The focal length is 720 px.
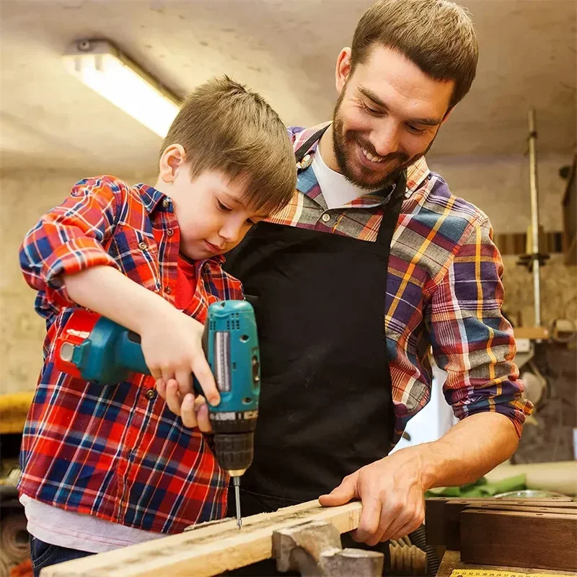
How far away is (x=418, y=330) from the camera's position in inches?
71.7

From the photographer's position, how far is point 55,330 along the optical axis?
133 cm

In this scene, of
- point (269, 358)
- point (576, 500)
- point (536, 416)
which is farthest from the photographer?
point (536, 416)

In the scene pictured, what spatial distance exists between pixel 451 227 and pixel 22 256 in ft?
3.40

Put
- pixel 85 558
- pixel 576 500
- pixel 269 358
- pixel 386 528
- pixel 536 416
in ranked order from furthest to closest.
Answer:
pixel 536 416 → pixel 576 500 → pixel 269 358 → pixel 386 528 → pixel 85 558

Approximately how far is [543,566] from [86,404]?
102 cm

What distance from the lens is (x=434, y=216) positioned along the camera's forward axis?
1.77 m

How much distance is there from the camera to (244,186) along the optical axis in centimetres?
141

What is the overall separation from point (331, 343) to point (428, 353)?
1.27 ft

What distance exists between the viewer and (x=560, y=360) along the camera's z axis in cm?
535

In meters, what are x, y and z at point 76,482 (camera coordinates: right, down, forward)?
(-0.37, 0.34, 1.27)

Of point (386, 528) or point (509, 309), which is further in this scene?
point (509, 309)

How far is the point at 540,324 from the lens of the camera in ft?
15.8

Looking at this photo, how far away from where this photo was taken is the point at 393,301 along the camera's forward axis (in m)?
1.72

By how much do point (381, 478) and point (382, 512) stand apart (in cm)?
7

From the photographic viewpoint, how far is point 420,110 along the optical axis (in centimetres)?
164

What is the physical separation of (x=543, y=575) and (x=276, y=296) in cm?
82

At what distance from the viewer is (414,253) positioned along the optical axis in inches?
68.6

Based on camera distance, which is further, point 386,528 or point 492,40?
point 492,40

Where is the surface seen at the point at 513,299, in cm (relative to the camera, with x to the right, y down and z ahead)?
(174, 9, 559)

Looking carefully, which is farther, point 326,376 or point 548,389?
point 548,389

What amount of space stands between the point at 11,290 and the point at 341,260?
212 inches

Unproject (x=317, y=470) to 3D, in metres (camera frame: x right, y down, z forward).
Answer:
(0.07, 0.41, 1.63)
